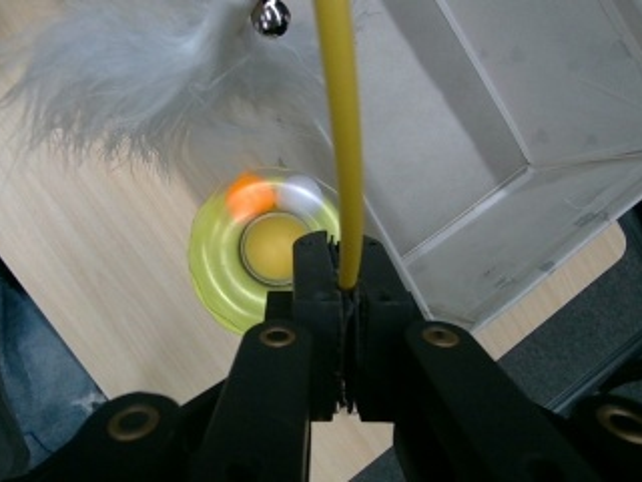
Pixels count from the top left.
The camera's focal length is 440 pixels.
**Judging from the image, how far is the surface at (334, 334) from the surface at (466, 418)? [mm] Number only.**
33

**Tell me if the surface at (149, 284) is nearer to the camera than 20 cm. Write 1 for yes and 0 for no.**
0

